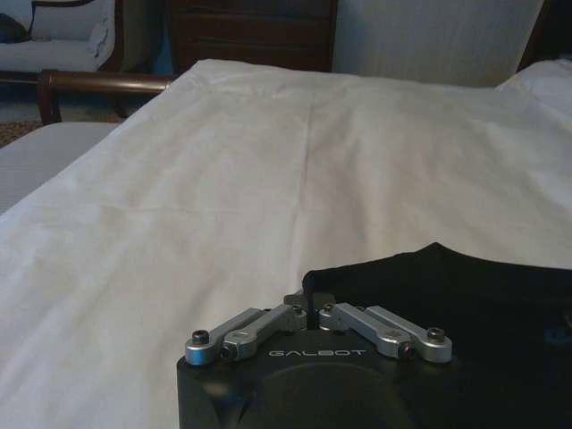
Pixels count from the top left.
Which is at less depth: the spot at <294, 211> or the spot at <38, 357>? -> spot at <38, 357>
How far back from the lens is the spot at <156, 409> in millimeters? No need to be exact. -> 242
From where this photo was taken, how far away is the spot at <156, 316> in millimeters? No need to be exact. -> 308
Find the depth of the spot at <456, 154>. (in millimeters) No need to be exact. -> 614
